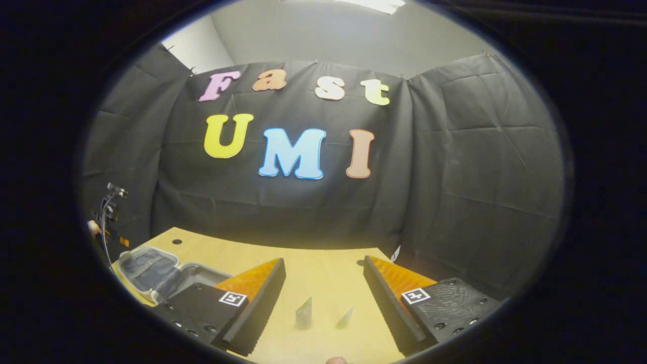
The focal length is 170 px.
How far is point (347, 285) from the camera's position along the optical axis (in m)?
0.523

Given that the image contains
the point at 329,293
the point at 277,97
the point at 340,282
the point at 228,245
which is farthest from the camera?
the point at 277,97

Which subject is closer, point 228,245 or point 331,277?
point 331,277

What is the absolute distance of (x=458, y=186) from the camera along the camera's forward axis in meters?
0.637

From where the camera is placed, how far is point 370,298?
1.463 feet

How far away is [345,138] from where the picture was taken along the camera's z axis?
0.862 metres

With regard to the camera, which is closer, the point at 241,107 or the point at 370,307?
the point at 370,307

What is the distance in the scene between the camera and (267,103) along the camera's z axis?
0.796m

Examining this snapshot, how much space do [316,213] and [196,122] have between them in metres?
1.022

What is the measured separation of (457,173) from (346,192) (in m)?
0.636

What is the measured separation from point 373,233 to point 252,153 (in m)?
0.869

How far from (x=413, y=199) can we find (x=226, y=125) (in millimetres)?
1222

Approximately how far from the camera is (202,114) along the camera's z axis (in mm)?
742

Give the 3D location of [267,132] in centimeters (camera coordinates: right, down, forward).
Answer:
(-29.1, -40.5, 81.8)

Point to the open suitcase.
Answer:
(151, 265)

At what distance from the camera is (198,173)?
2.601ft

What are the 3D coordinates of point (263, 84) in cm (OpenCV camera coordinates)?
(-36.1, -81.4, 77.3)

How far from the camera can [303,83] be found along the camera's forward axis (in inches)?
31.42
